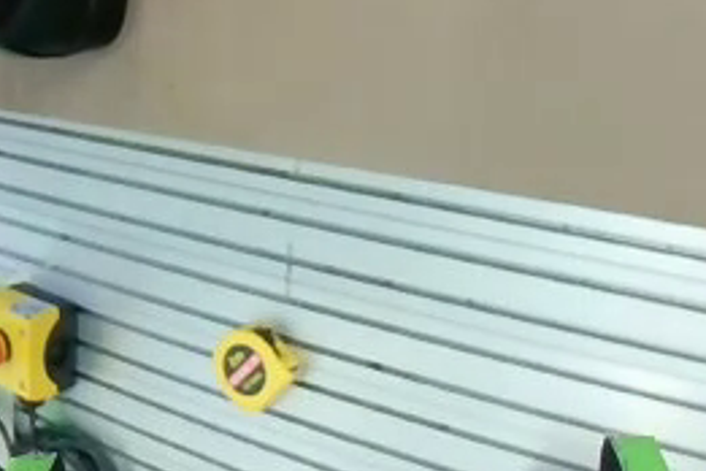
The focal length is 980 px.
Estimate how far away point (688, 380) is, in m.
0.551
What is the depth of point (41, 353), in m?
0.795
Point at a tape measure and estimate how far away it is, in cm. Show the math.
Pixel: (255, 364)
Opposite edges: (225, 337), (282, 395)
Span in the image = √((282 − 225)² + (395 − 337)²) = 81 px
Actual span ≈ 5.9 cm
Distance = focal length × actual span / span in the image = 980 × 5.9 / 81 = 71.4 cm
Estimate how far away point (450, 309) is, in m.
0.633
